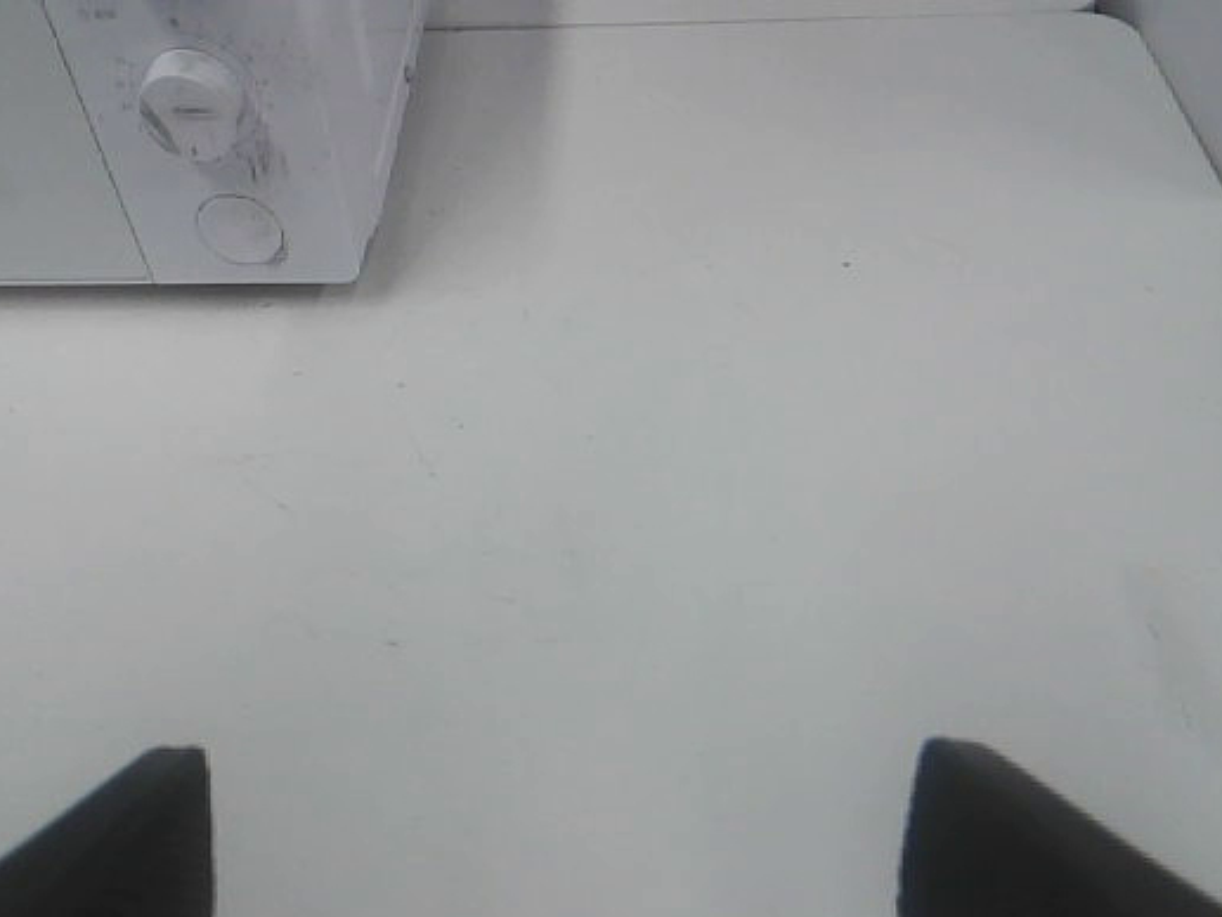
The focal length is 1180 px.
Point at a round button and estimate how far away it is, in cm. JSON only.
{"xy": [239, 230], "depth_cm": 50.2}
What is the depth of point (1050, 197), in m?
0.568
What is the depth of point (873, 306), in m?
0.523
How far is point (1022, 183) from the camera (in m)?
0.575
